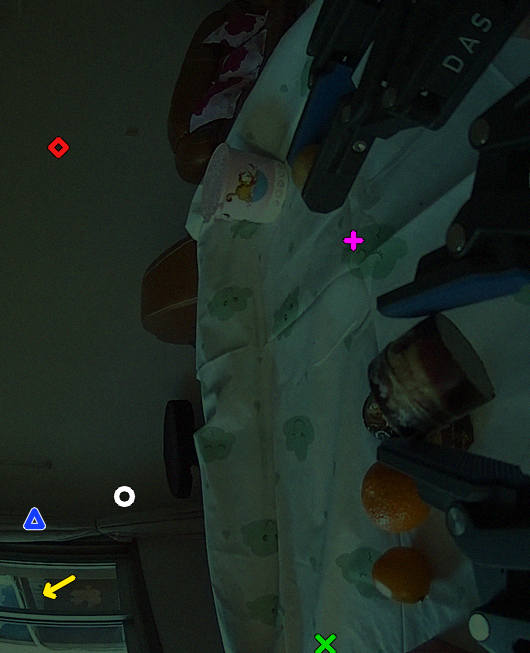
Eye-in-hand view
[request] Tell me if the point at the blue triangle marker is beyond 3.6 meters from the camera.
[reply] no
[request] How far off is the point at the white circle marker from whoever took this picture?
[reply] I'd estimate 2.23 meters.
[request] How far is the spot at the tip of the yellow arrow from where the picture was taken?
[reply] Looks like 1.38 meters.
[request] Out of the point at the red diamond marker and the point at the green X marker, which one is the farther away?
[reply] The point at the red diamond marker, I'd say.
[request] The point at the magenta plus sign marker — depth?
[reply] I'd estimate 0.28 meters.
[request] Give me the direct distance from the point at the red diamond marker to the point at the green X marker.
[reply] Just about 3.10 meters.
